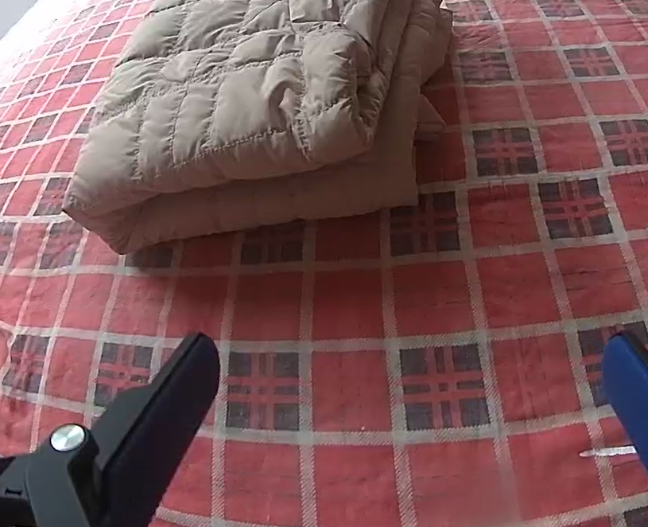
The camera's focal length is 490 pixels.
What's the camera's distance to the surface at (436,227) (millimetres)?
283
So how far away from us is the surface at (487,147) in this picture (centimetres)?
30.6
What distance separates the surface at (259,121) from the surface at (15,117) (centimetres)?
46.2
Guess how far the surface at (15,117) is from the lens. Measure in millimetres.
505
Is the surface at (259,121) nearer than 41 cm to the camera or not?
Yep.
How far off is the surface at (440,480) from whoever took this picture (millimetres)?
209
